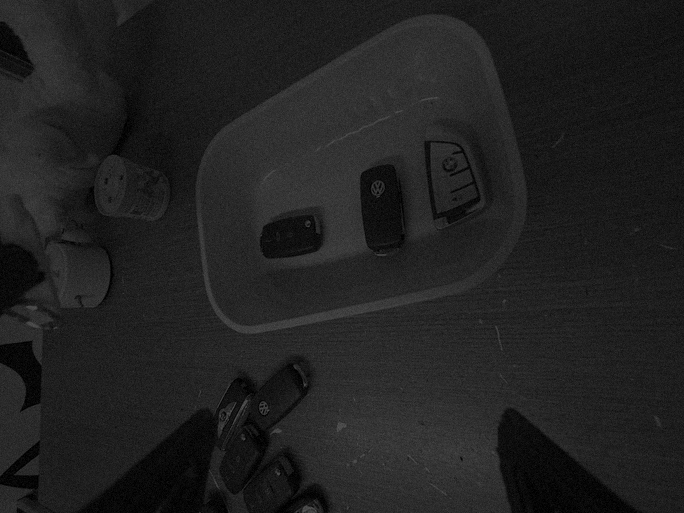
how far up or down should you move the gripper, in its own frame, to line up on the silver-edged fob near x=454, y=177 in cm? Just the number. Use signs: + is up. 4.3
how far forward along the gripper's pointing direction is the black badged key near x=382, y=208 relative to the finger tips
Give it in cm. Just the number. 16.0
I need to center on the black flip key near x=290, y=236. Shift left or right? left
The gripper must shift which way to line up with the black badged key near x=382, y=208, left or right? right
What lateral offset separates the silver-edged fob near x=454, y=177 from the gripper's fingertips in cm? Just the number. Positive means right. 6.4
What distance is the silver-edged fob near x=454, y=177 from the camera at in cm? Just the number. 21.1
